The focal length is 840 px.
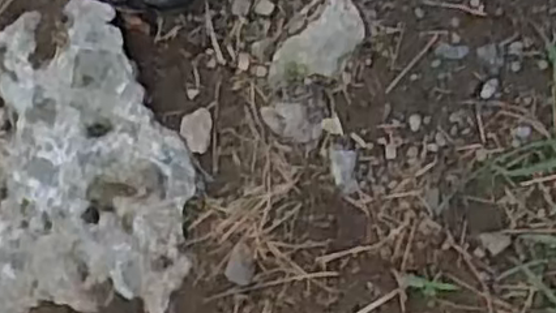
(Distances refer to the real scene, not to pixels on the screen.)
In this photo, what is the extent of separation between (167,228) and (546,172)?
31.4 cm

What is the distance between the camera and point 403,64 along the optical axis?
69.0 centimetres

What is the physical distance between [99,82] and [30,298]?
0.634 feet

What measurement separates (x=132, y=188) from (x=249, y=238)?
0.349ft

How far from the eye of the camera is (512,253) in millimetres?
681

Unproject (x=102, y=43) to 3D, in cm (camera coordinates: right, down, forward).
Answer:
(-14.5, -9.3, 69.2)

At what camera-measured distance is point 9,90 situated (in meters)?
0.717

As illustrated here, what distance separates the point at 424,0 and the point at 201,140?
21.8 centimetres

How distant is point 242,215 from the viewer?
699 mm

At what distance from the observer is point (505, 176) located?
683 millimetres

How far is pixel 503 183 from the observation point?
0.684 m

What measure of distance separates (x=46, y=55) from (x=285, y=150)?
0.707 feet

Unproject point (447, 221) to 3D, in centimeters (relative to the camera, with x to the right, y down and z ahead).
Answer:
(13.9, 5.3, 68.8)

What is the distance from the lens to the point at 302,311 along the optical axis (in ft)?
2.277

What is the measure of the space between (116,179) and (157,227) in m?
0.053

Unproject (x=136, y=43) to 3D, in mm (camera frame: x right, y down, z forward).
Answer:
(-120, -95, 707)

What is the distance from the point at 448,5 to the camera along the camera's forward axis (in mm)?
685

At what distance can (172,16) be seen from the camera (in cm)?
71.5
